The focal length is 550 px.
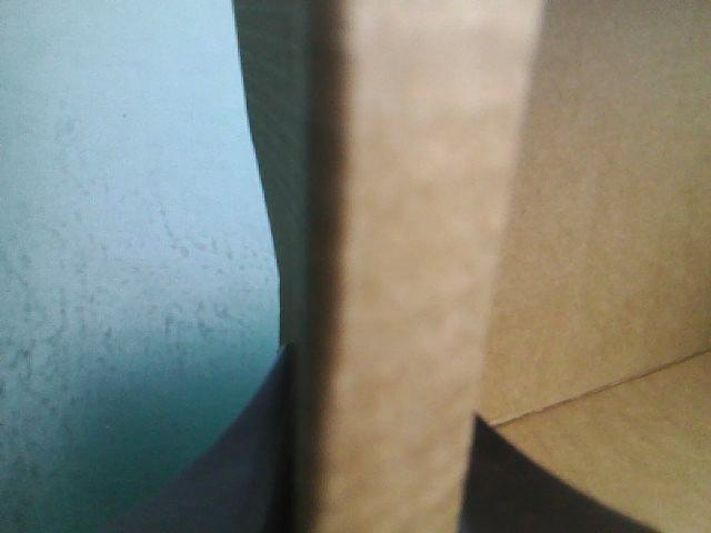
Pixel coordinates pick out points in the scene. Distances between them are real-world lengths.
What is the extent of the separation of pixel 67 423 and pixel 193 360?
71 millimetres

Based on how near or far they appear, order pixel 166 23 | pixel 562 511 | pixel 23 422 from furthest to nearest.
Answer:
pixel 166 23, pixel 23 422, pixel 562 511

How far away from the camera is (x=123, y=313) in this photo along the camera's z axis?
0.314m

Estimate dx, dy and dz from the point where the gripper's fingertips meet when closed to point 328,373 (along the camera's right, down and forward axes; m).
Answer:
(-0.004, -0.020, -0.074)

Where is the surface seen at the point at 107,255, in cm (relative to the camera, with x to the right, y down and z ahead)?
(-14.2, 1.0, 32.1)

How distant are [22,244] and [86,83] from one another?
0.376ft

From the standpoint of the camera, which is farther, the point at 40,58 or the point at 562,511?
the point at 40,58

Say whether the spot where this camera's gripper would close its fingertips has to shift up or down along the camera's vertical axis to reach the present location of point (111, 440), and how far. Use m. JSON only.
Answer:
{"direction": "down", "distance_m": 0.073}

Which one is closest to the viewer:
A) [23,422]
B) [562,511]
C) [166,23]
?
[562,511]

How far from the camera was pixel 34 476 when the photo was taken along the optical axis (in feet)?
0.874

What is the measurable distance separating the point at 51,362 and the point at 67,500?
6.8cm

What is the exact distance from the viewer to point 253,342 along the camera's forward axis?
0.349 meters

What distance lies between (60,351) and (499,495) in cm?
28.5

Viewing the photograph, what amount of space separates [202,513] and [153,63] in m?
0.375

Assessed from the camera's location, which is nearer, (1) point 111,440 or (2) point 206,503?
(2) point 206,503

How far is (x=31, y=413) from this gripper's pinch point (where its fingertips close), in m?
0.230

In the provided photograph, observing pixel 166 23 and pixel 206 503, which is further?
pixel 166 23

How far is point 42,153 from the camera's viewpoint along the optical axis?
1.058ft

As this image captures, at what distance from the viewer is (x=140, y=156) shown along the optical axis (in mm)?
354

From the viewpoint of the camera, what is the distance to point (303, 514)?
5.4 cm

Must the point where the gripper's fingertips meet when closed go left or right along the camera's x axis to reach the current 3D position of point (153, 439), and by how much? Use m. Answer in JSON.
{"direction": "left", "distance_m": 0.108}

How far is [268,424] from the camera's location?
84mm

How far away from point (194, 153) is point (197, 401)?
0.535 ft

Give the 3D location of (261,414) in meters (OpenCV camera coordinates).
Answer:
(-0.014, 0.028, 0.087)

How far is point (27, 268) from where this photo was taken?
0.297 metres

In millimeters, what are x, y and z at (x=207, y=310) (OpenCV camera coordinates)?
(-90, 44, 341)

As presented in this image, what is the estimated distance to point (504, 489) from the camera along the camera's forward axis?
6.6cm
